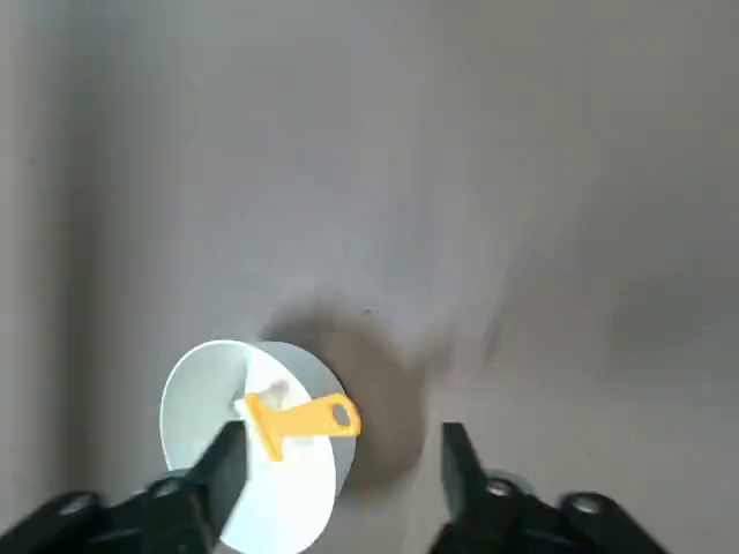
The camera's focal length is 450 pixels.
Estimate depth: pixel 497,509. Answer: 9.4 centimeters.
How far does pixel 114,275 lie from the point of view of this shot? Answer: 33.2 centimeters.
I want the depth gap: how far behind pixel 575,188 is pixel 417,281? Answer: 3.6 centimeters.
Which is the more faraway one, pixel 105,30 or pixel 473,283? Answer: Pixel 105,30.
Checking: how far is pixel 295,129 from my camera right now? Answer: 25.1 centimeters.
